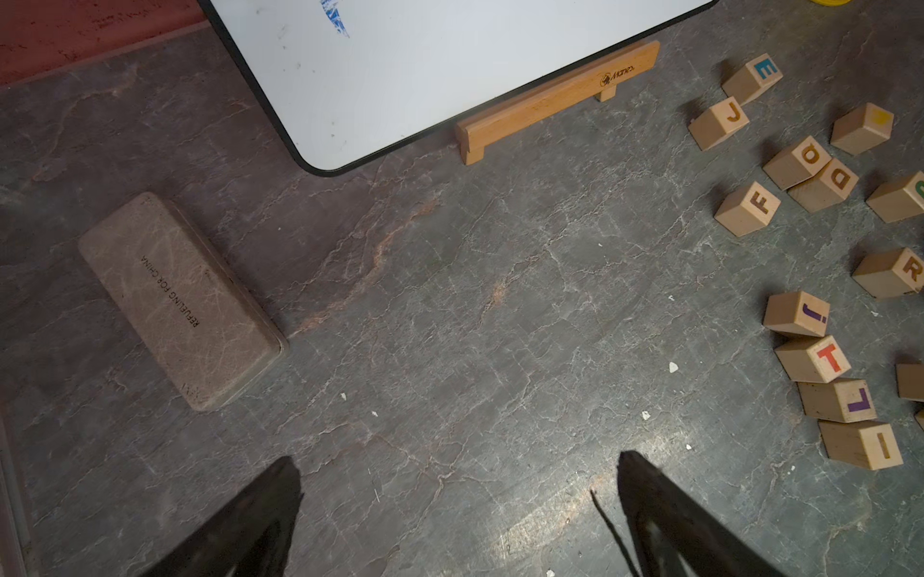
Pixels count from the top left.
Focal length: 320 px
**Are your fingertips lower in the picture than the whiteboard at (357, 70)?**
Yes.

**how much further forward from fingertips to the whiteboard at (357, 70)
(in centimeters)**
Looks like 18.0 cm.

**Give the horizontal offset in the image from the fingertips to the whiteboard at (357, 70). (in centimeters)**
It's 6.4 cm to the left.

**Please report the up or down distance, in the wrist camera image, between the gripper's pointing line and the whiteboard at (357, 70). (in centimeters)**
Nudge it 11.0 cm up.

